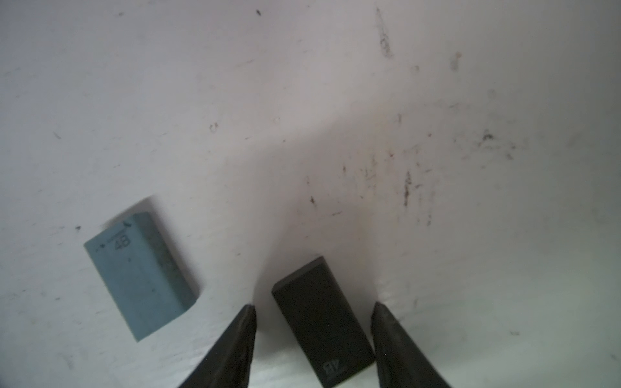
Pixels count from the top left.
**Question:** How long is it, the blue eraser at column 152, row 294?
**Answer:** about 43 millimetres

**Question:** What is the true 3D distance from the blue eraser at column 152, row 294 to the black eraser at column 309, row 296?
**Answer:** about 65 millimetres

